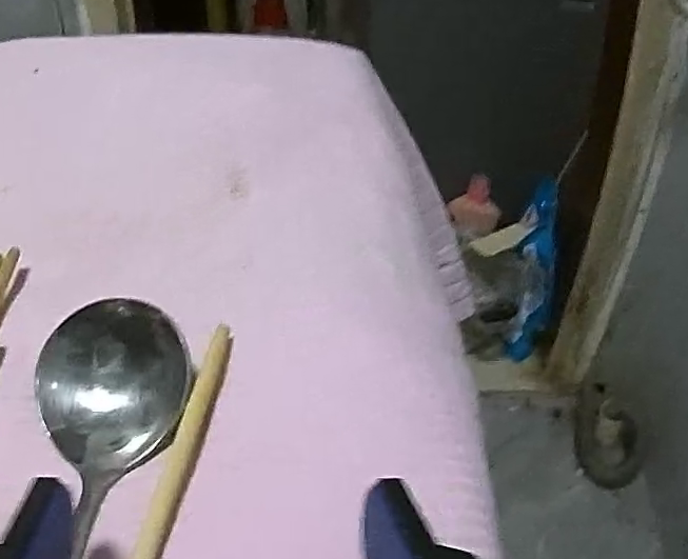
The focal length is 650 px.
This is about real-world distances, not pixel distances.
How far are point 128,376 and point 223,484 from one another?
36mm

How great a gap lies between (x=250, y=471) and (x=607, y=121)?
902 mm

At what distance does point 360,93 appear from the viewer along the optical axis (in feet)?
1.129

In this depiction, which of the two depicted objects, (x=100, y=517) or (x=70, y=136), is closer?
(x=100, y=517)

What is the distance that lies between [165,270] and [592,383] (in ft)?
3.489

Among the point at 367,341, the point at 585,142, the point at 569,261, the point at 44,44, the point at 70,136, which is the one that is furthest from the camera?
the point at 569,261

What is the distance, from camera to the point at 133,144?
10.98 inches

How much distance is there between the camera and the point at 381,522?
0.115 meters

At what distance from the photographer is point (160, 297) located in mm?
199

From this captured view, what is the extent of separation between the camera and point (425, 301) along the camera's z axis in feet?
0.687

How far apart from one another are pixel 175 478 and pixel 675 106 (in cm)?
86.8

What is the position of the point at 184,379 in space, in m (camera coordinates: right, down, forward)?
(-0.040, 0.025, 0.158)

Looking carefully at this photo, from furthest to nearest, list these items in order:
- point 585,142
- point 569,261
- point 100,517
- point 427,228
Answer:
point 569,261 → point 585,142 → point 427,228 → point 100,517

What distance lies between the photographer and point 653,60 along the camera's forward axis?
764mm

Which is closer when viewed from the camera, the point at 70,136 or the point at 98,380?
the point at 98,380

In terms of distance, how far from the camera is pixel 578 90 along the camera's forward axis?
3.807ft

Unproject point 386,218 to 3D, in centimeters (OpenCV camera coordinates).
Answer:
(1.6, -2.3, 24.2)

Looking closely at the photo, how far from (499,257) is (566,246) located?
0.147 meters

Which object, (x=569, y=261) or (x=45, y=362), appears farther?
(x=569, y=261)

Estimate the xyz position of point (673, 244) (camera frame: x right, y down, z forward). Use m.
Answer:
(0.504, -0.059, 0.891)

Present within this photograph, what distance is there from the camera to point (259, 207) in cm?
24.0

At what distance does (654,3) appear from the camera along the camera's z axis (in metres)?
0.723

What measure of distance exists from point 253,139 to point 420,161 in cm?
8.7
